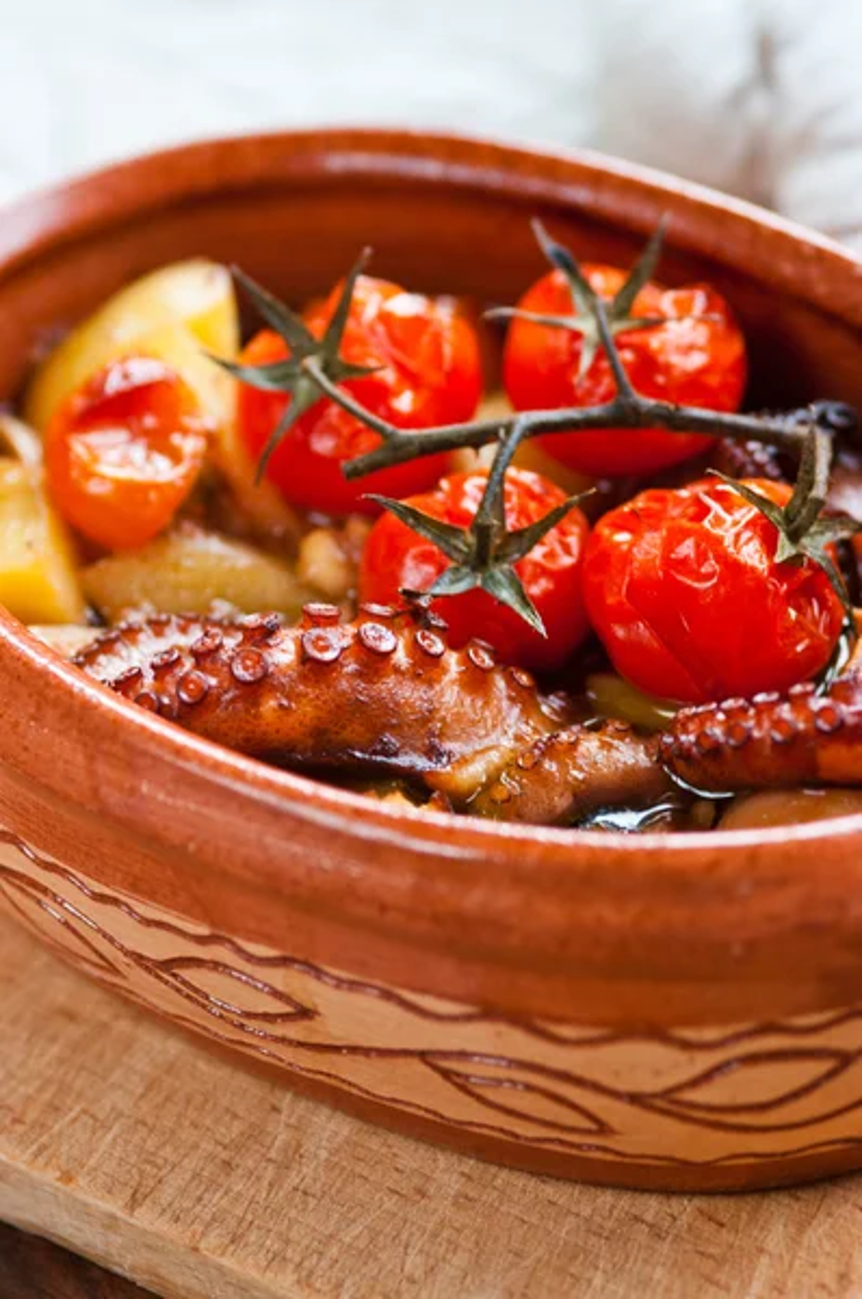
### At what distance from the camera does the grilled octopus located at 377,709 appear? Use a full sentence.
The z-distance from the camera to the grilled octopus located at 377,709 is 296 mm.

### For the log: distance between the potato wedge located at 193,576 and pixel 338,198? Use a full sentence.
The real-world distance between the potato wedge located at 193,576 and pixel 338,198 is approximately 72 mm.

### Where along the depth axis is the roasted cherry tomato located at 707,596, counting from the camera? Use a full sentence.
The roasted cherry tomato located at 707,596 appears at a camera distance of 301 mm.

### From this vantage point, how far off is the potato wedge located at 193,576? Use a full sentence.
By my estimate, the potato wedge located at 193,576 is 341 mm from the camera.

### Tell me the distance from the viewpoint to pixel 778,525. Use a full sentence.
The camera is separated from pixel 778,525 by 298 mm.

### Estimate depth: pixel 605,460. Use a full sentence.
The distance between the camera and pixel 605,460 comes out to 343 mm.

### Camera-to-pixel 841,960 range? Use a full sentence.
Pixel 841,960 lies at roughly 259 mm from the camera.

